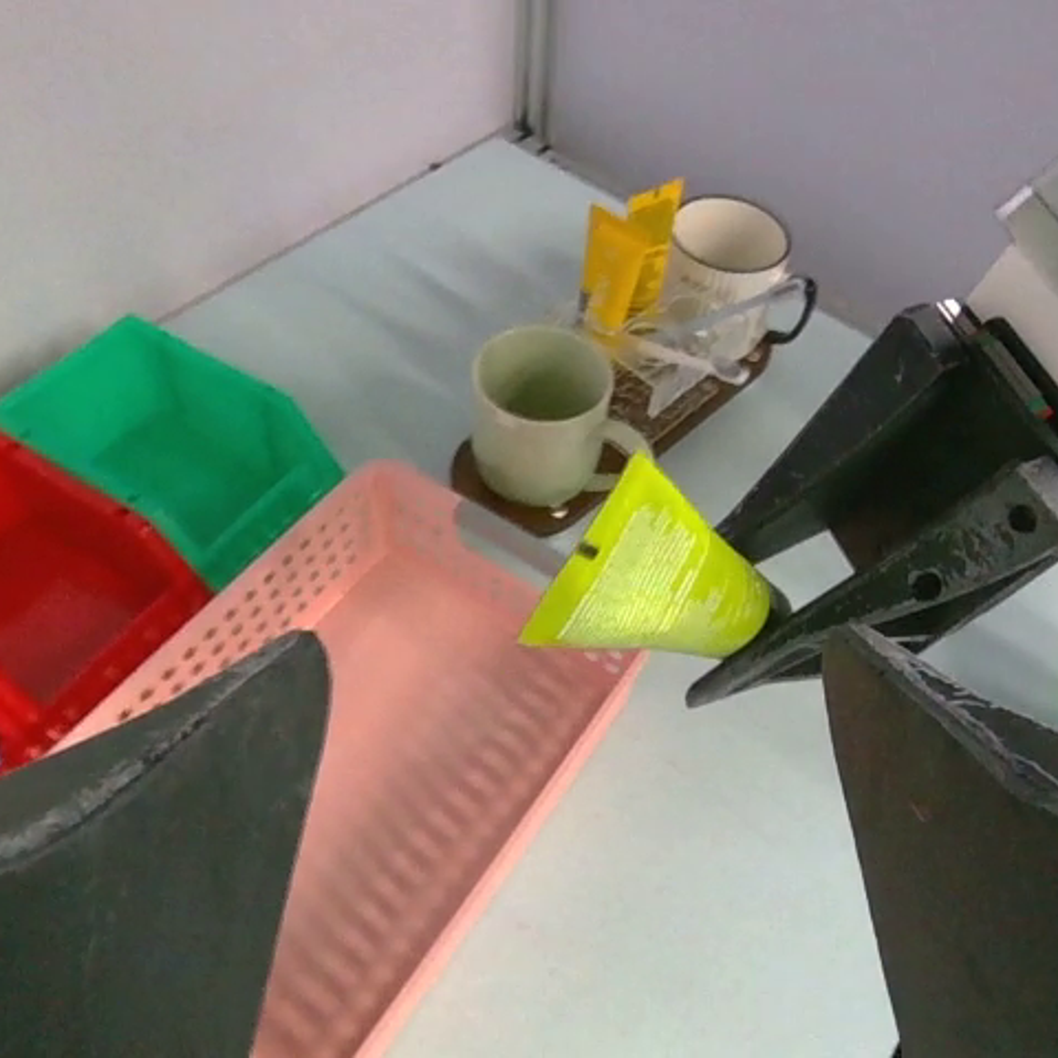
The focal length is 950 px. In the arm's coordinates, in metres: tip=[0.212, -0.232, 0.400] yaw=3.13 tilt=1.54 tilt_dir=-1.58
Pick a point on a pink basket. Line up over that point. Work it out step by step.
Pink basket: pixel (468, 717)
Where the gripper would land: below the image
Offset right in the image ≈ -0.033 m
Offset up in the image ≈ 0.186 m
Image right, in the arm's axes = (cos(yaw), sin(yaw)) = (cos(3.13), sin(3.13)) = (-1.000, 0.012)
Image up, in the arm's axes = (-sin(yaw), cos(yaw)) = (-0.012, -1.000)
Move = offset right · image right + offset up · image up = -0.033 · (-1.000, 0.012) + 0.186 · (-0.012, -1.000) = (0.031, -0.186) m
New position = tip + move = (0.212, -0.232) + (0.031, -0.186) = (0.243, -0.418) m
Distance to move = √(0.031² + (-0.186)²) = 0.189 m
Lined up to begin with (within 0.02 m)? 0.189 ≥ 0.02, so no
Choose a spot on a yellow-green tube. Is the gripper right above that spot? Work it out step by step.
Yellow-green tube: pixel (655, 589)
Where the gripper would land: below the image
Offset right in the image ≈ 0.023 m
Offset up in the image ≈ 0.047 m
Image right, in the arm's axes = (cos(yaw), sin(yaw)) = (cos(3.13), sin(3.13)) = (-1.000, 0.012)
Image up, in the arm's axes = (-sin(yaw), cos(yaw)) = (-0.012, -1.000)
Move = offset right · image right + offset up · image up = 0.023 · (-1.000, 0.012) + 0.047 · (-0.012, -1.000) = (-0.024, -0.047) m
New position = tip + move = (0.212, -0.232) + (-0.024, -0.047) = (0.188, -0.279) m
Distance to move = √((-0.024)² + (-0.047)²) = 0.053 m
Lined up (within 0.02 m)? 0.053 ≥ 0.02, so no
